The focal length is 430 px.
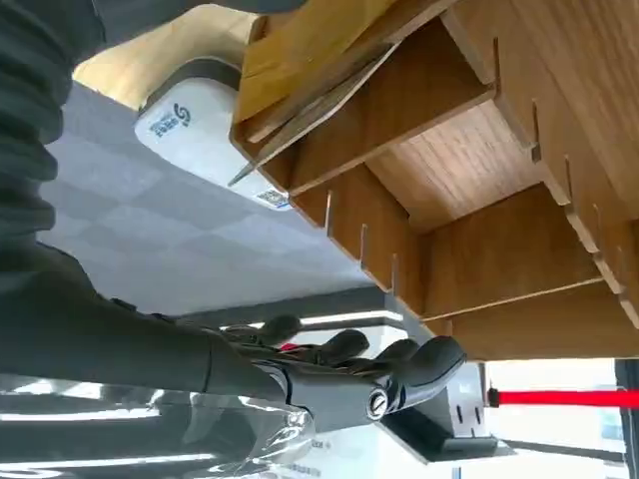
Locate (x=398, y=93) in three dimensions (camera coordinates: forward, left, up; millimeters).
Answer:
(142, -27, 49)

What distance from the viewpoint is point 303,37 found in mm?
154

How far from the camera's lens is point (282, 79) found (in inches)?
6.21

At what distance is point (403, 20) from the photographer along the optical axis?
111 mm

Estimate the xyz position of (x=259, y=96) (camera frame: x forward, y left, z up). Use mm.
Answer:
(166, 23, 55)

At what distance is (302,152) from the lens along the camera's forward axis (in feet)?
0.592

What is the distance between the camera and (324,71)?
13.5 cm

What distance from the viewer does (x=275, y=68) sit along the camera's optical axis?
163 mm

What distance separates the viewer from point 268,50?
0.561 ft

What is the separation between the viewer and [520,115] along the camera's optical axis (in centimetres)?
11.4
